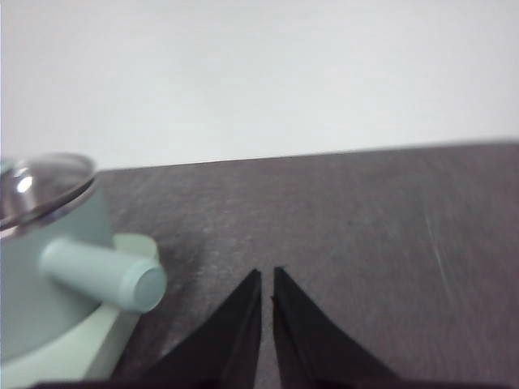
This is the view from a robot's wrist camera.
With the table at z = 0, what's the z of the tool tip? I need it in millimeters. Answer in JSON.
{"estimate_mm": 159}
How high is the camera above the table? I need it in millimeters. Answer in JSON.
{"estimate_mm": 236}
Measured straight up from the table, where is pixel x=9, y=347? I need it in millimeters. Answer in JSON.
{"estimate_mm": 65}
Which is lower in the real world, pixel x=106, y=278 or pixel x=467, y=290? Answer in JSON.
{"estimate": "pixel x=467, y=290"}
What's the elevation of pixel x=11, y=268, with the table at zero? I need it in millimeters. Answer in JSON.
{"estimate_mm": 119}
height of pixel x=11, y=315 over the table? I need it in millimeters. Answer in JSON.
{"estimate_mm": 88}
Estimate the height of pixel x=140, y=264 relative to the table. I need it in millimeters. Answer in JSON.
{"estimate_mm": 123}
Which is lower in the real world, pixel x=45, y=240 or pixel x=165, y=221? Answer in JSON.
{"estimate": "pixel x=165, y=221"}
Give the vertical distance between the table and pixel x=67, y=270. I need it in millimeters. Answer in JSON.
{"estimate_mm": 113}
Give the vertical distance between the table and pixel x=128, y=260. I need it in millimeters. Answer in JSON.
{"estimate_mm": 124}
